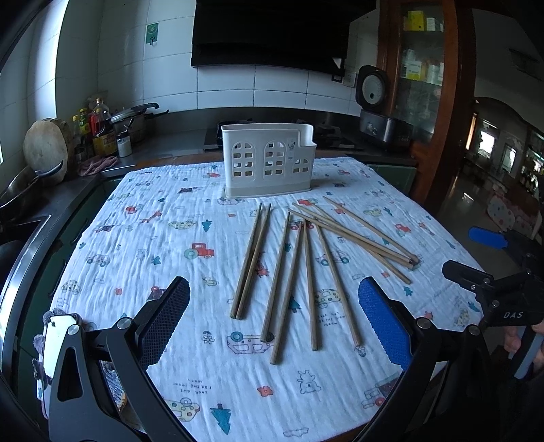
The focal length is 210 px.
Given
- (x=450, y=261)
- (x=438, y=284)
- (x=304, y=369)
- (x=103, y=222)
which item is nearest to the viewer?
(x=450, y=261)

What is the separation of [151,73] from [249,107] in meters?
0.641

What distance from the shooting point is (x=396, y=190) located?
0.534 meters

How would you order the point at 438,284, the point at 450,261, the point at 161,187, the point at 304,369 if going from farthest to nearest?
the point at 161,187, the point at 438,284, the point at 304,369, the point at 450,261

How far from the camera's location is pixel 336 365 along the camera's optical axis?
0.557 ft

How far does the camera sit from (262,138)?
369 millimetres

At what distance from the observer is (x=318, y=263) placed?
289 mm

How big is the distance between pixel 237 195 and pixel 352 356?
0.359 m

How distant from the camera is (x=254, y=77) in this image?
1002mm

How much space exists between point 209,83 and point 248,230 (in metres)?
1.047

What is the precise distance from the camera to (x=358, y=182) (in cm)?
54.4

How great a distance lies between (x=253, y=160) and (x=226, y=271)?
22.3 centimetres

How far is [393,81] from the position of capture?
3.296 ft

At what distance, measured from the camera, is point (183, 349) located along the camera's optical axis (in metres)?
0.173

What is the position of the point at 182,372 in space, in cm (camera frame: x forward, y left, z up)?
(15.1, 9.2, -15.1)

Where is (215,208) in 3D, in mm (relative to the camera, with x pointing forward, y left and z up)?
(396, 115, 22)

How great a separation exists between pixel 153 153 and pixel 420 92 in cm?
149.1

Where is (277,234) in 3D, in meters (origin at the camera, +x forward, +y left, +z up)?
(0.341, -0.005, -0.023)

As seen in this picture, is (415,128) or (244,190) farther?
(415,128)

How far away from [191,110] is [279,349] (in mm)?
1204

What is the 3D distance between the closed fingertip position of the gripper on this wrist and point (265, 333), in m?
0.106

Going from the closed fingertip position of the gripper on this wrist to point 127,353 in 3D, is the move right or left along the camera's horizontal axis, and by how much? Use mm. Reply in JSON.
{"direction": "left", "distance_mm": 49}

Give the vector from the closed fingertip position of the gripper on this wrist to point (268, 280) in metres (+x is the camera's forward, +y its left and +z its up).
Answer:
(0.132, 0.007, -0.044)

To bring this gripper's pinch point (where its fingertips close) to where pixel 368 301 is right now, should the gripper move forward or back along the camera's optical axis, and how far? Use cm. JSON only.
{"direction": "back", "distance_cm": 3.3}

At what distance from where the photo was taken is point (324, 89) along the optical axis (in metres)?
1.129

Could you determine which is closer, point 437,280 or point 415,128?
point 437,280
